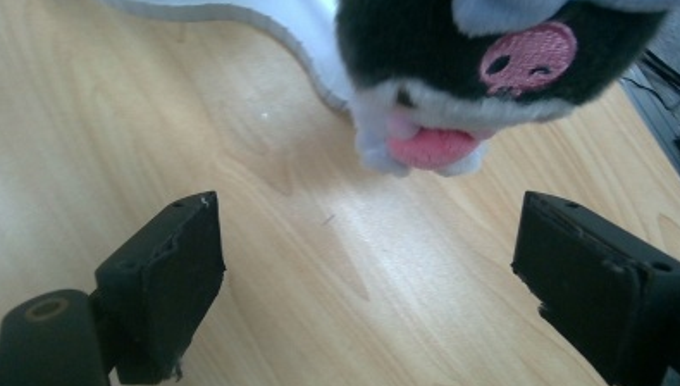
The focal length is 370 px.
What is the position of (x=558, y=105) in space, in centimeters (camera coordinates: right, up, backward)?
(5.0, 2.0, -8.6)

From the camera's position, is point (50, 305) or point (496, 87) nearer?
point (50, 305)

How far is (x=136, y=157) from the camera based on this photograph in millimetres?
189

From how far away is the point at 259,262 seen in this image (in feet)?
0.650

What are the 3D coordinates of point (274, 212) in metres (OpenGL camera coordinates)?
(-0.035, -0.011, -0.201)

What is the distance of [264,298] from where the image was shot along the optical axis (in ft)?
0.648

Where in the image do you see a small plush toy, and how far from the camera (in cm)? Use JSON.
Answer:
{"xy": [489, 61], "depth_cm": 7.9}

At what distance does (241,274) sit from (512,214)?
16.2cm

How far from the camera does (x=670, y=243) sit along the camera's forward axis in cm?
25.0

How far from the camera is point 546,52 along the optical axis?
7.6 cm

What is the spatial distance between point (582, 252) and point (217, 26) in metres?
0.198

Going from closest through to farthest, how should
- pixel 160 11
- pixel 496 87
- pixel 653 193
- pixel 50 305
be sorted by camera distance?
pixel 50 305, pixel 496 87, pixel 160 11, pixel 653 193

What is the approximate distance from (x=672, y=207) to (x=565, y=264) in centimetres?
24.6

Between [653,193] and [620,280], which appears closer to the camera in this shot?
[620,280]

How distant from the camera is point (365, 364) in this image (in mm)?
207

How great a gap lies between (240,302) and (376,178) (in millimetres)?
100

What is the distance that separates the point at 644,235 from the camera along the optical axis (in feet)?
0.810

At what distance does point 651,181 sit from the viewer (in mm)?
250
